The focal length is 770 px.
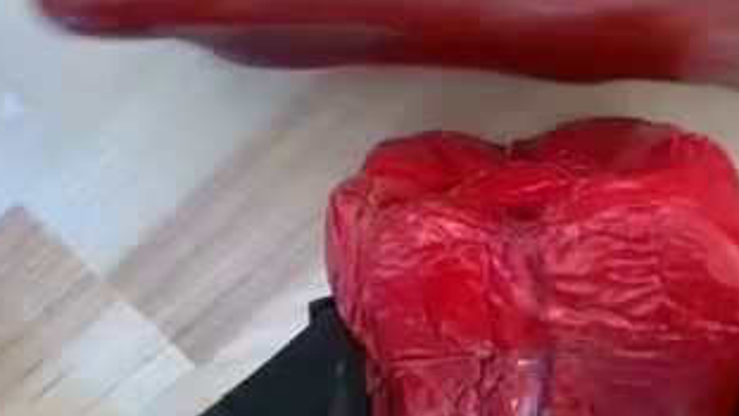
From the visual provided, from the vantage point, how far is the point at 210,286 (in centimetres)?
14.9

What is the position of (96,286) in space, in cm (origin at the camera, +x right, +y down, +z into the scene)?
(-5.2, 1.5, 15.2)

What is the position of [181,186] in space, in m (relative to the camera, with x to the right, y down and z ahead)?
(-0.034, -0.004, 0.144)

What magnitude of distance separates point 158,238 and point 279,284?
0.024 m

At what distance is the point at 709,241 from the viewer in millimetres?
78

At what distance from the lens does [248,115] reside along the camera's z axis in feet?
0.452

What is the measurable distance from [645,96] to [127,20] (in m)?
0.082

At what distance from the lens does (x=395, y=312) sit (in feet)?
0.286

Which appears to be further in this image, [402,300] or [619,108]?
[619,108]

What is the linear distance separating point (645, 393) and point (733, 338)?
0.037ft

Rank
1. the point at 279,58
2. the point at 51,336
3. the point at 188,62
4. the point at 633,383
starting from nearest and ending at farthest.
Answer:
the point at 633,383 → the point at 279,58 → the point at 188,62 → the point at 51,336

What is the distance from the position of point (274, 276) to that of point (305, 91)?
36 mm

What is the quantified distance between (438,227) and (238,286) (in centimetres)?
7.1

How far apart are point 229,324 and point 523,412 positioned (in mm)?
78

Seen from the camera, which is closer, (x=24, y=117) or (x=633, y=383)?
(x=633, y=383)

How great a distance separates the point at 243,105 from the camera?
0.451ft

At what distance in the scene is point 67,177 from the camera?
5.74 inches

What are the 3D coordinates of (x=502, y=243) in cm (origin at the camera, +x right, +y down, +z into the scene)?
(1.5, 0.4, 8.4)

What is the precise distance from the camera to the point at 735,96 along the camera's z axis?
0.125 m

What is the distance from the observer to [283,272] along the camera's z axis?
146 mm

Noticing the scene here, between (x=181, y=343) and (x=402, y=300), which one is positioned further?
(x=181, y=343)

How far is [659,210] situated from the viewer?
0.260ft

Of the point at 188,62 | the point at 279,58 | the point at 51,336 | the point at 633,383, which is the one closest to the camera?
the point at 633,383
